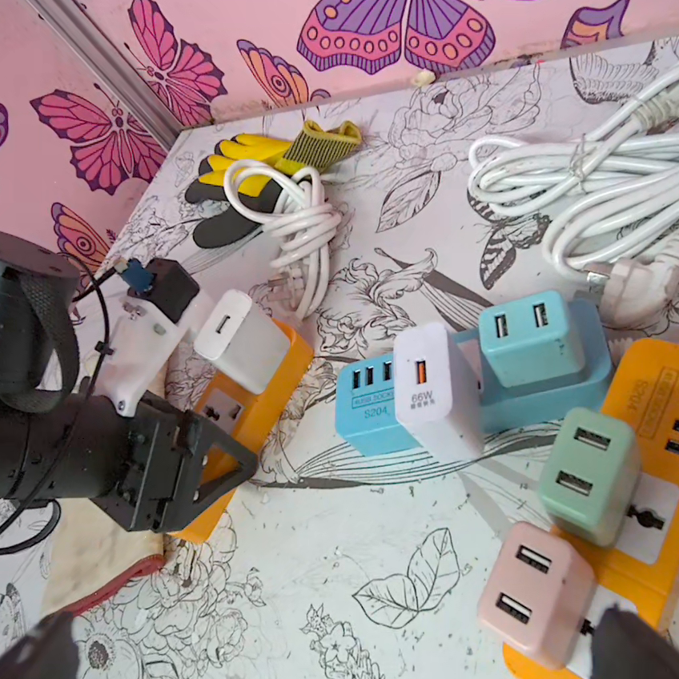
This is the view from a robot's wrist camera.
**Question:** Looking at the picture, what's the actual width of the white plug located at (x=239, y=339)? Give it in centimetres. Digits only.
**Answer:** 6.0

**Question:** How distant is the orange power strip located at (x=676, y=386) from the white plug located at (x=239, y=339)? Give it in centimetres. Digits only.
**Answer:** 24.5

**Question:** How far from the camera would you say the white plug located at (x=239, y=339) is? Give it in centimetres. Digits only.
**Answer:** 35.3

